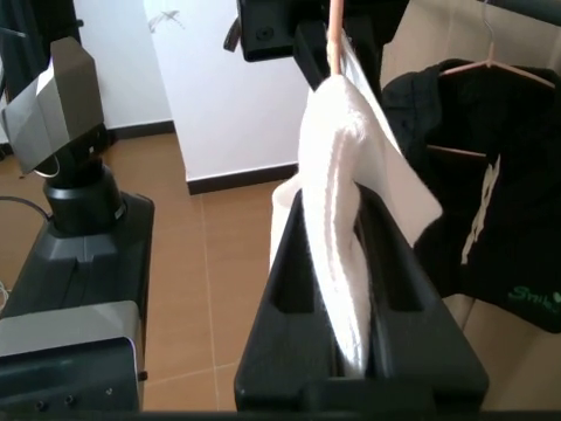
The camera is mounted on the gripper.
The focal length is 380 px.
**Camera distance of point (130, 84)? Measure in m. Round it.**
Point (130, 84) sits about 2.45 m away.

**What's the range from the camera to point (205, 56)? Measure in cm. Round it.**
The camera is 176 cm from point (205, 56).

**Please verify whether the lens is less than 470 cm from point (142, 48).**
Yes

